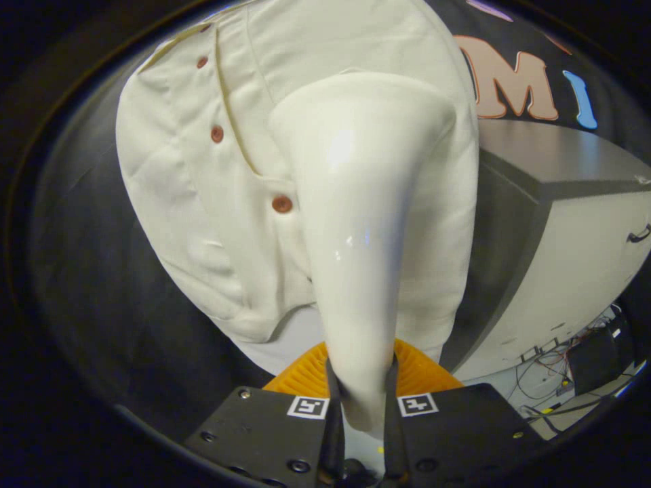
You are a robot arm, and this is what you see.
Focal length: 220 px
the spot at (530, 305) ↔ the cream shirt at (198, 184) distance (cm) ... 38.8
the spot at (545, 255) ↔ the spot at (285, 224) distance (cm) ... 22.1
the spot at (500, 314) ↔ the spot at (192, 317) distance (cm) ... 58.8
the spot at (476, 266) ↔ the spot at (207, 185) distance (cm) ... 26.8
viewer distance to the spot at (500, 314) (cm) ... 18.7
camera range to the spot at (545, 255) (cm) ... 11.9
